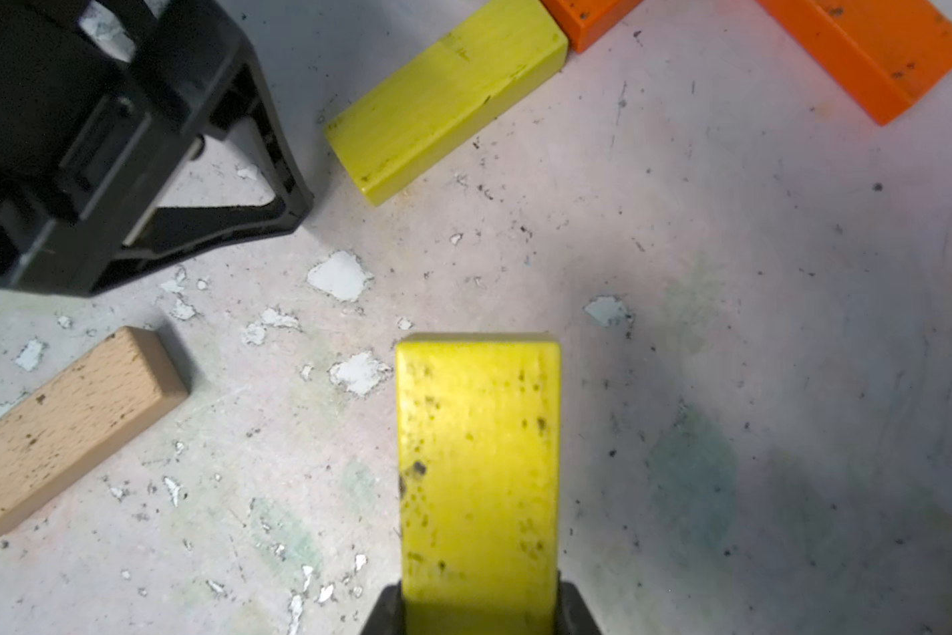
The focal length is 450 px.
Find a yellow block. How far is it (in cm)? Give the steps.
Location: (500, 54)
Edges: (346, 169), (550, 17)
Size in the image = √((550 − 346)² + (169 − 17)²) = 254 px
True size ≈ 8.7 cm
Distance = focal length × true size / size in the image = 450 × 8.7 / 254 = 15.4 cm
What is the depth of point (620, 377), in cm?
16.2
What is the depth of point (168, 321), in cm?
17.6
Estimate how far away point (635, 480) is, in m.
0.159
